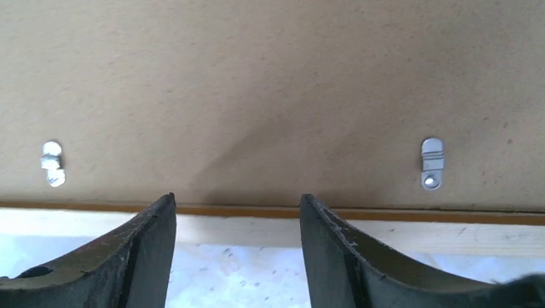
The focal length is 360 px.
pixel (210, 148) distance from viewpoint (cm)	16
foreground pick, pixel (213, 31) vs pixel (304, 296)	pixel (213, 31)
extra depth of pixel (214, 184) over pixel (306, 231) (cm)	3
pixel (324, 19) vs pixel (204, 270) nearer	pixel (324, 19)
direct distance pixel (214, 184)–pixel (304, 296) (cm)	8
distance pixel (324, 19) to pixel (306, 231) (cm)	8
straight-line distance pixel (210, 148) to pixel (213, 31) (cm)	5
